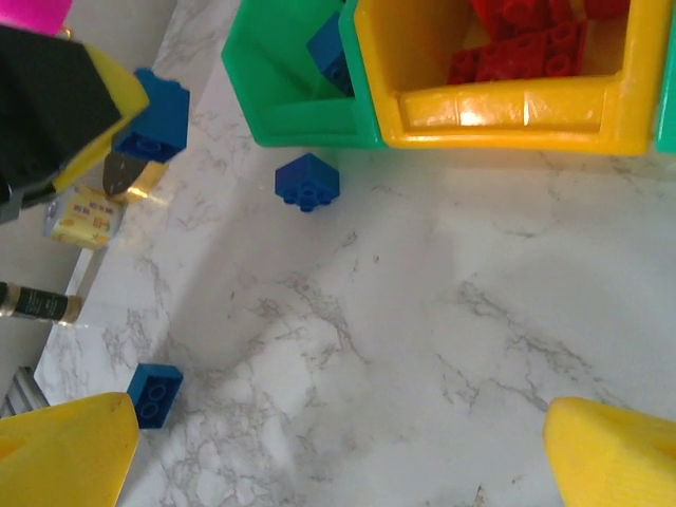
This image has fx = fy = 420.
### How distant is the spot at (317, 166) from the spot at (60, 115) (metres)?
around 0.141 m

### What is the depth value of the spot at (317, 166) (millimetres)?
around 269 mm

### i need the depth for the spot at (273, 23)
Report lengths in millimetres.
around 291 mm

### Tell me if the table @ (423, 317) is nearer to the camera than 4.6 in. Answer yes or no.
no

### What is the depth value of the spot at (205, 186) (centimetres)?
around 40.1 cm

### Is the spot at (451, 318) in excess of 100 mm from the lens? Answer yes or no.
yes

